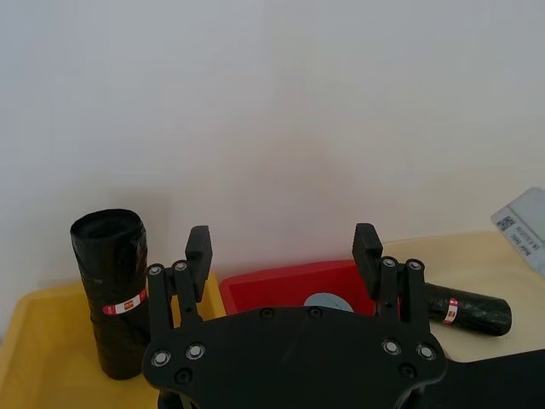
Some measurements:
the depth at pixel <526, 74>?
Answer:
Pixel <526, 74> sits about 37.9cm away.
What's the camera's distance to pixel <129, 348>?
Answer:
30.5cm from the camera.
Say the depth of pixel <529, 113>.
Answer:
That's 41.7cm.
